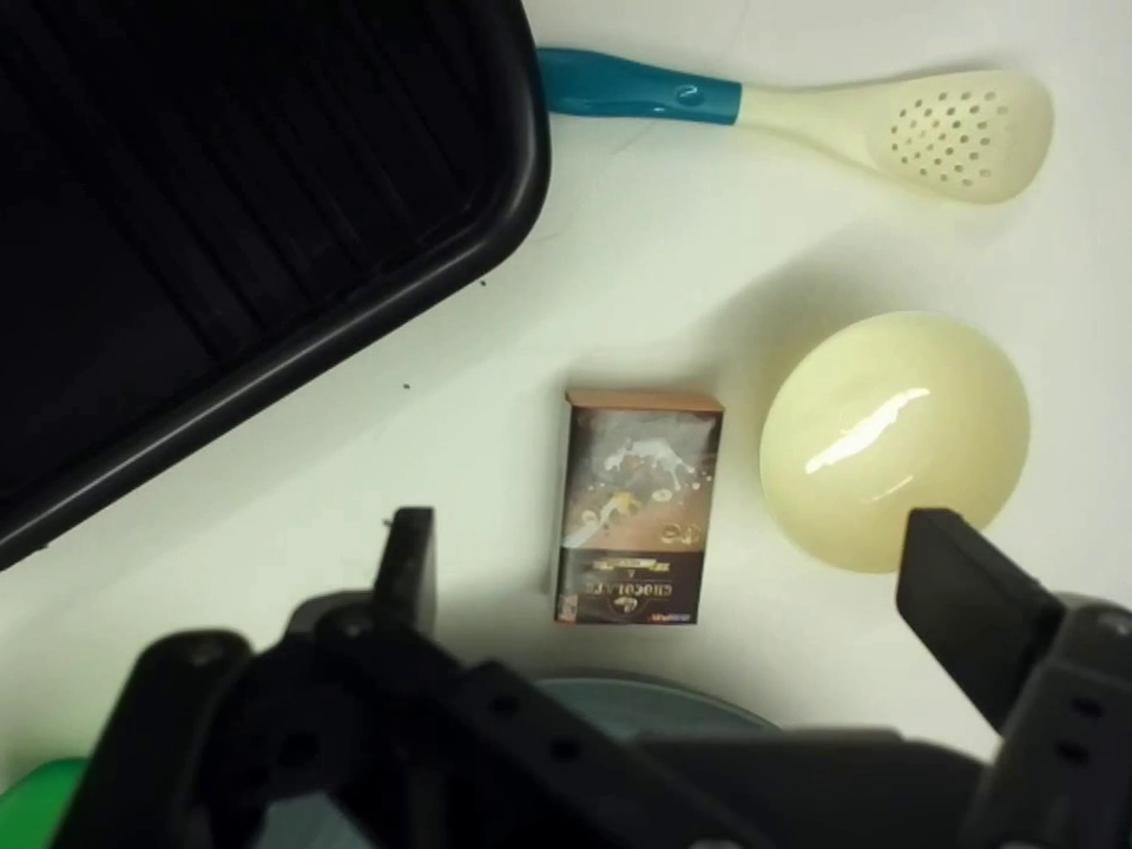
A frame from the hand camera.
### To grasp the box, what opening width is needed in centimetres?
4.6 centimetres

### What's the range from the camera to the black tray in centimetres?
25.8 centimetres

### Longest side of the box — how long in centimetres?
7.5 centimetres

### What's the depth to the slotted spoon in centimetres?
25.7 centimetres

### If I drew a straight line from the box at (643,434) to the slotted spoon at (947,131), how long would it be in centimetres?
12.7 centimetres

